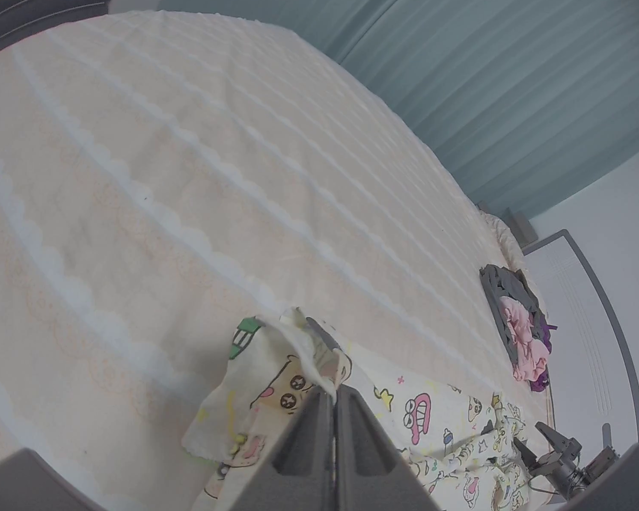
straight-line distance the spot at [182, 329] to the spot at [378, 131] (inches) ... 25.3
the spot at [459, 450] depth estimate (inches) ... 6.3
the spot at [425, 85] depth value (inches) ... 40.9
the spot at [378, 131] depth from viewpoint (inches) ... 22.2
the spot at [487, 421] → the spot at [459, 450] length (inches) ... 4.5
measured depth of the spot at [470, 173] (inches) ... 50.8
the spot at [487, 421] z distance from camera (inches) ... 8.6
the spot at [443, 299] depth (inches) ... 12.3
